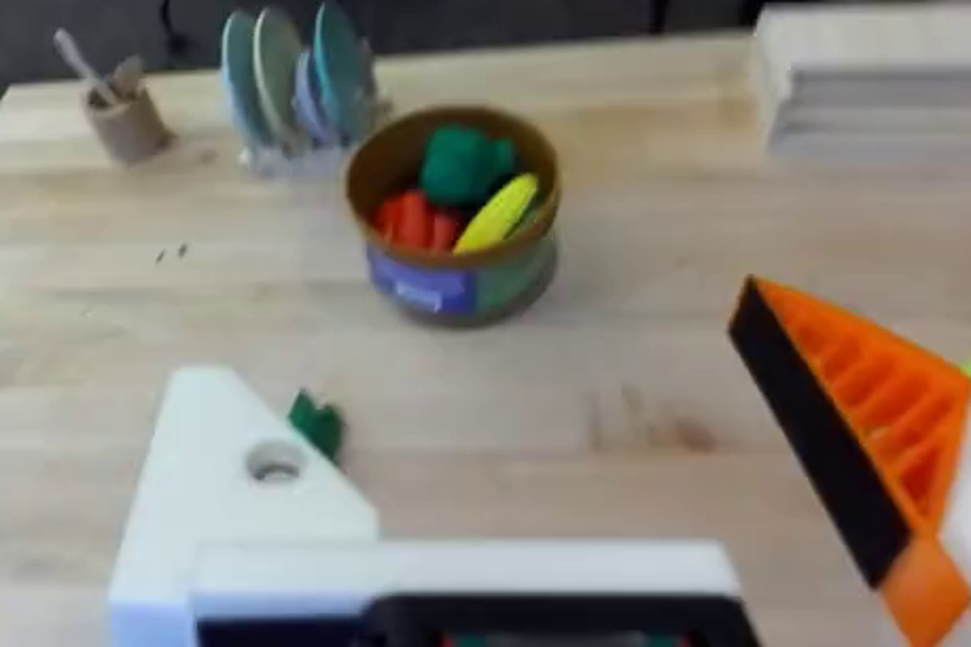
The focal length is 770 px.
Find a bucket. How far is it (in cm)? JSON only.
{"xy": [471, 287], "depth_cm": 48.3}
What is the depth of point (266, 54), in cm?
58.6
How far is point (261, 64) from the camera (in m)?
0.579
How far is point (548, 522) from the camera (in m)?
0.448
